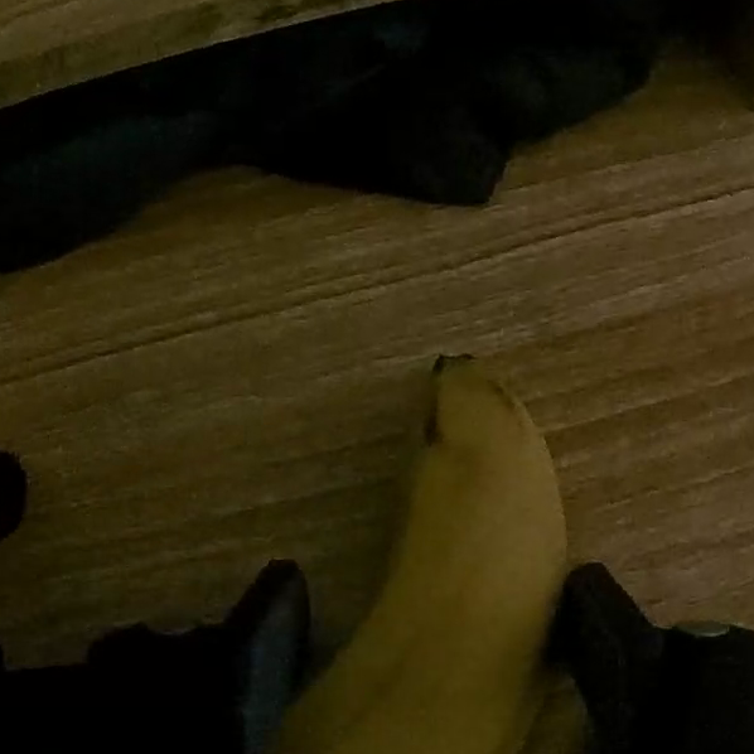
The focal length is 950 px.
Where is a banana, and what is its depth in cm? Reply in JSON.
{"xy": [414, 723], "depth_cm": 12.9}
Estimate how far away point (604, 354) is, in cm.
20.2
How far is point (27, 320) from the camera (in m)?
0.219
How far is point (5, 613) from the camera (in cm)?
17.6
